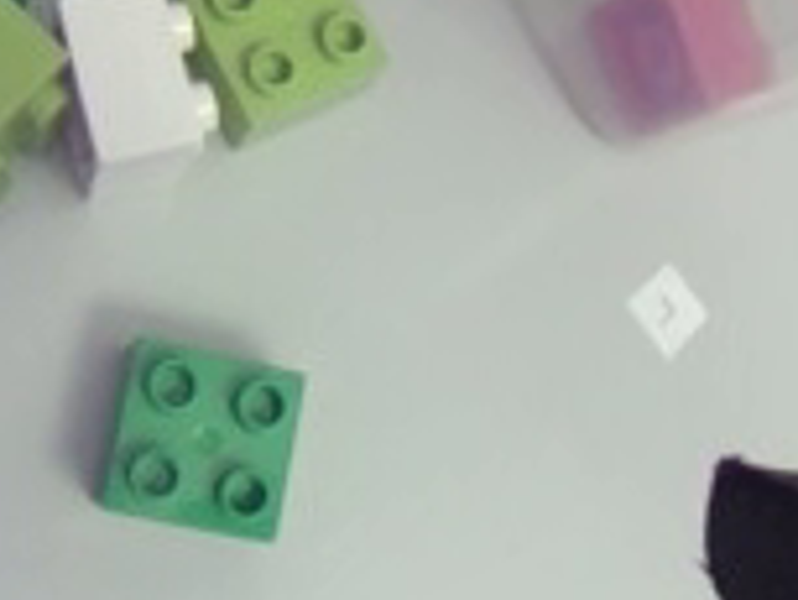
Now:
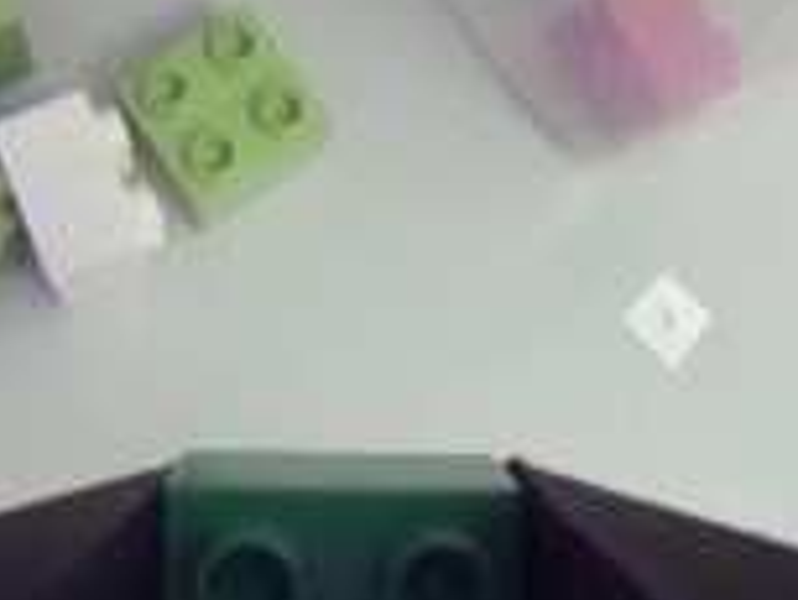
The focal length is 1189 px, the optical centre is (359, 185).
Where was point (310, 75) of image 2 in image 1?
[370, 10]
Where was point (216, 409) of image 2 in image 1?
[226, 329]
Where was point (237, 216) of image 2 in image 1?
[277, 137]
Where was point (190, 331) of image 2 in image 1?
[210, 246]
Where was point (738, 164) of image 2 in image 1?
[746, 173]
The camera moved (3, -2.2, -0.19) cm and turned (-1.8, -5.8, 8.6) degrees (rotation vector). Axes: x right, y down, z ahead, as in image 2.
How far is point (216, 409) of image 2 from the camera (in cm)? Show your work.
In image 1: (226, 329)
Lens distortion: small
Corrected for the turn = (226, 329) rotated by (1.8, 5.8, -8.6) degrees = (367, 300)
Parallax in x = 367 - 216 = 151 px
Pixels from centre = 367 - 359 = 8 px
Depth = (focal length * move right - pixels from centre * move ahead) / parallax = (1189 * 3 - 8 * (-0.19)) / 151 = (3567 - (-1.52)) / 151 = 3568.52 / 151 = 23.6 cm
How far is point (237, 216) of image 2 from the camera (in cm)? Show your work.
In image 1: (277, 137)
Lens distortion: small
Corrected for the turn = (277, 137) rotated by (1.8, 5.8, -8.6) degrees = (388, 104)
Parallax in x = 388 - 237 = 151 px
Pixels from centre = 388 - 359 = 29 px
Depth = (focal length * move right - pixels from centre * move ahead) / parallax = (1189 * 3 - 29 * (-0.19)) / 151 = (3567 - (-5.51)) / 151 = 3572.51 / 151 = 23.7 cm
